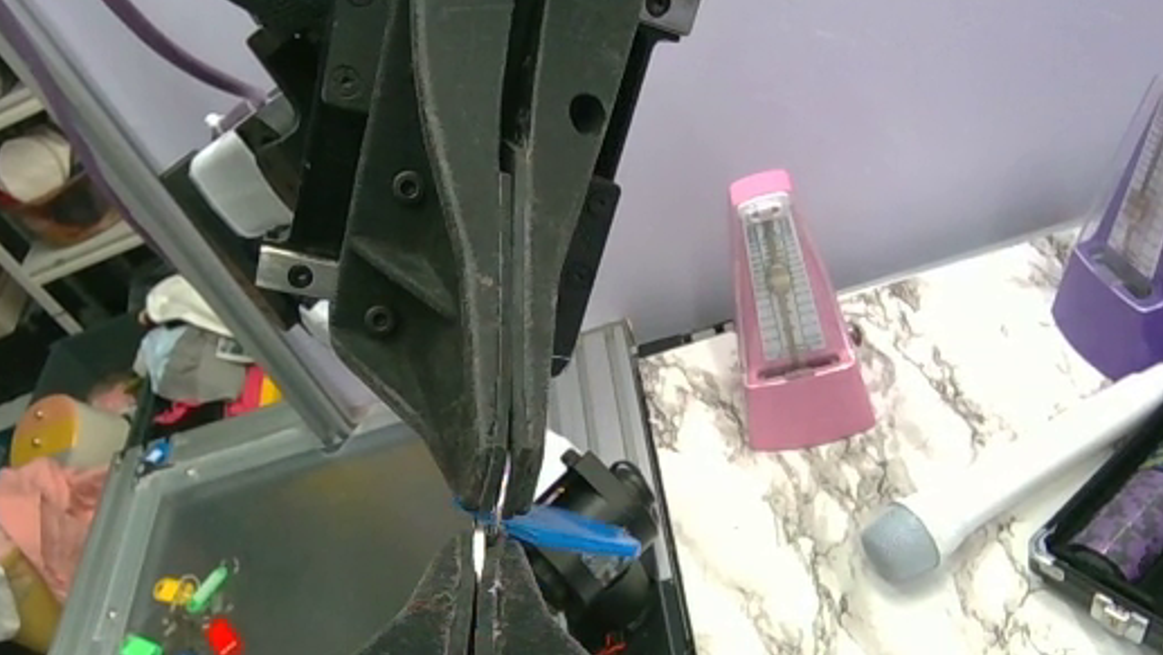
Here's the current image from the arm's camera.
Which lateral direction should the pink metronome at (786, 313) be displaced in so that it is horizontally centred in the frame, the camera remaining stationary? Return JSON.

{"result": "left"}

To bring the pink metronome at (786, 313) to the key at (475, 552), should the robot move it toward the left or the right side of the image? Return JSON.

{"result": "left"}

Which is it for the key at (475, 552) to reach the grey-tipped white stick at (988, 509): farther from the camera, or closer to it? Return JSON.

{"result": "farther"}

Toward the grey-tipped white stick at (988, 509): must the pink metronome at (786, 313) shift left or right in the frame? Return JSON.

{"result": "right"}

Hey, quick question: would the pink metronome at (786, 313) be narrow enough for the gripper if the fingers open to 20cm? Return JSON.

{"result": true}

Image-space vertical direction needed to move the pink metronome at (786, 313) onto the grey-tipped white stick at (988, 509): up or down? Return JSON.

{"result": "down"}

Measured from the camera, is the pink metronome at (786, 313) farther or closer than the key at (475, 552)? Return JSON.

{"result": "farther"}

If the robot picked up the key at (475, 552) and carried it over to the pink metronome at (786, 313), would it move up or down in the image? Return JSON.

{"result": "up"}

